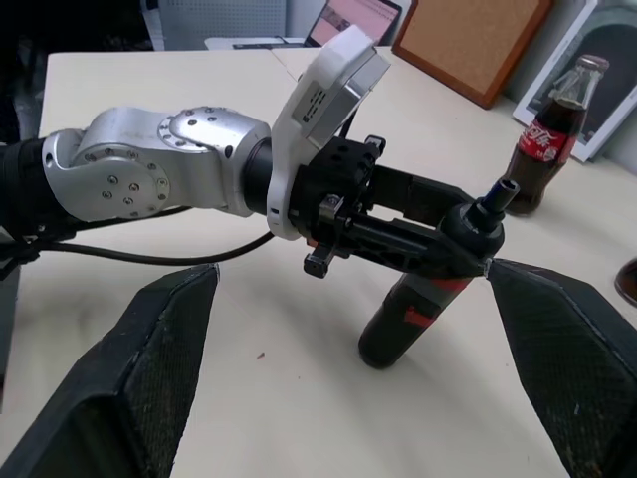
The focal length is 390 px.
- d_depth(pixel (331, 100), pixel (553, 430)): 89 mm
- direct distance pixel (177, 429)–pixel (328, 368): 227 mm
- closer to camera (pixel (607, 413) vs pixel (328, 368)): pixel (607, 413)
